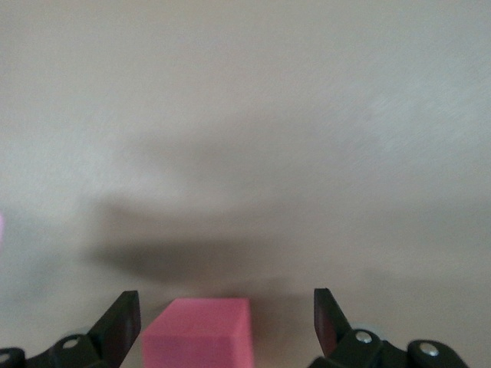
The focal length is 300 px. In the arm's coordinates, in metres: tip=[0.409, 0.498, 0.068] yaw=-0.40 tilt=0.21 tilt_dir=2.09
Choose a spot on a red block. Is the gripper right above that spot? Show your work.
Red block: at (198, 332)
Going straight down, the gripper lands at: (248, 261)
Gap right in the picture ≈ -0.017 m
Gap up in the picture ≈ -0.021 m
Picture right, in the arm's axes = (cos(yaw), sin(yaw)) = (cos(-0.40), sin(-0.40)) = (0.921, -0.389)
Picture up, in the arm's axes = (-sin(yaw), cos(yaw)) = (0.389, 0.921)
Move = gap right × picture right + gap up × picture up = -0.017 × (0.921, -0.389) + (-0.021) × (0.389, 0.921) = (-0.024, -0.013) m
New position = tip + move = (0.409, 0.498) + (-0.024, -0.013) = (0.385, 0.485) m
Distance to move = √((-0.024)² + (-0.013)²) = 0.027 m
Lined up (within 0.02 m)? 0.027 ≥ 0.02, so no
